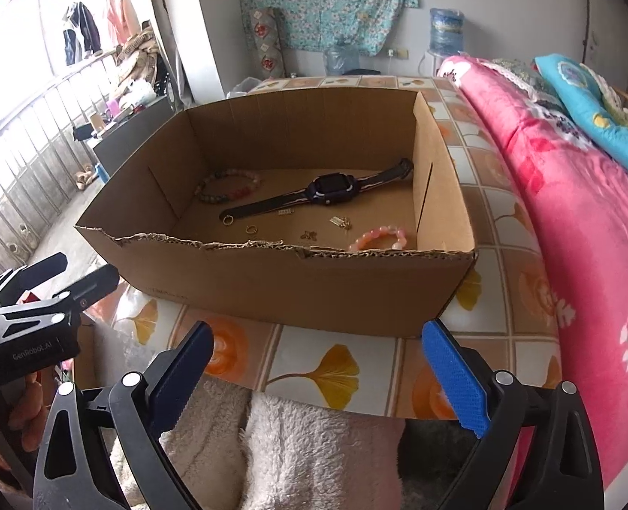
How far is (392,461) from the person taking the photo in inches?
6.08

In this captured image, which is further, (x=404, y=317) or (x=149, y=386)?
(x=404, y=317)

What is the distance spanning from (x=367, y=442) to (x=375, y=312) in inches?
4.23

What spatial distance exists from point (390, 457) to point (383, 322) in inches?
4.69

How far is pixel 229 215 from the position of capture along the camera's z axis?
279 millimetres

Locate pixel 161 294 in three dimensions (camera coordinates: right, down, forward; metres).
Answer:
(-0.140, 0.036, 0.210)

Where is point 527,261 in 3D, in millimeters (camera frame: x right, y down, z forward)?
(206, 7, 191)

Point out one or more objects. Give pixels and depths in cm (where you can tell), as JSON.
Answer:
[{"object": "white fluffy towel", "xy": [303, 450], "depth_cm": 14.8}, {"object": "black watch", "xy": [325, 192], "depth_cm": 26.0}, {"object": "pink bed", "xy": [569, 192]}, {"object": "open cardboard box", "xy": [295, 288], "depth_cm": 13.9}, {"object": "pink bead bracelet", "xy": [380, 238]}]

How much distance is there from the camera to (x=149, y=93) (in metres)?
1.262

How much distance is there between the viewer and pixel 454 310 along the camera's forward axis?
0.602 ft

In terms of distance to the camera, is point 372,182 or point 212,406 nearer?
point 212,406

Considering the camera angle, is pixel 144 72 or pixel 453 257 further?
pixel 144 72

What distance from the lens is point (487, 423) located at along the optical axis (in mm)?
50

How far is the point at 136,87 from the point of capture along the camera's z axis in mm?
1289

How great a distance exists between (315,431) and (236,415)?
0.079m

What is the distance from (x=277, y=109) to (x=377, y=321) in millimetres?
237

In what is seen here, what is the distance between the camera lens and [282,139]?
0.938 feet

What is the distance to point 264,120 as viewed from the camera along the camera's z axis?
268 mm
